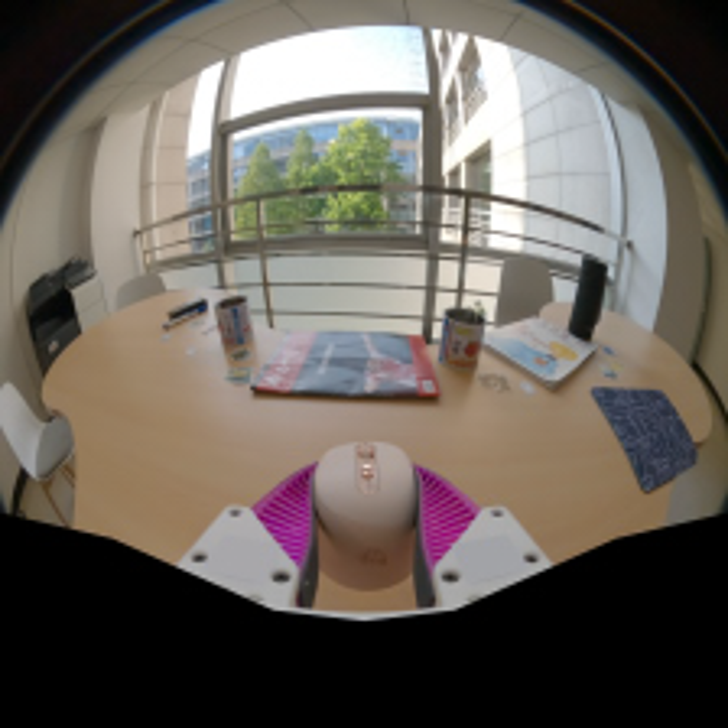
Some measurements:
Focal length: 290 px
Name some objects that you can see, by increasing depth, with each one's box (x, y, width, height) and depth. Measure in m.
1. metal tin can: [439, 309, 45, 61]; 0.426 m
2. metal tin can: [214, 296, 40, 52]; 0.505 m
3. black cylindrical bottle: [569, 257, 39, 84]; 0.521 m
4. white chair: [117, 273, 49, 36]; 1.200 m
5. white chair: [494, 257, 58, 71]; 1.229 m

